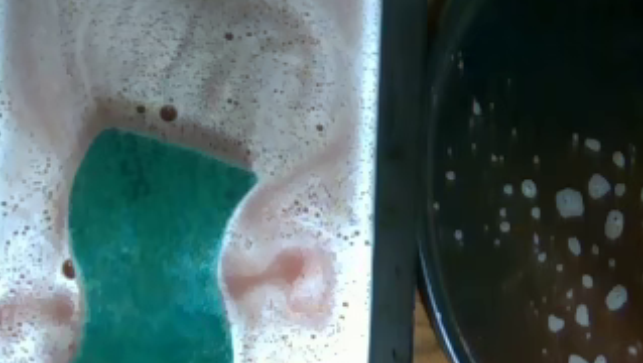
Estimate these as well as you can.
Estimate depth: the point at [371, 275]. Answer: Estimated at 0.301 metres.
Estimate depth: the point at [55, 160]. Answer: Estimated at 0.265 metres.
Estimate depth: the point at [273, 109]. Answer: Estimated at 0.301 metres.
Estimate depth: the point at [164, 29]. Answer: Estimated at 0.290 metres.
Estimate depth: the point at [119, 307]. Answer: Estimated at 0.254 metres.
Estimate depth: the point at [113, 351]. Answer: Estimated at 0.254 metres.
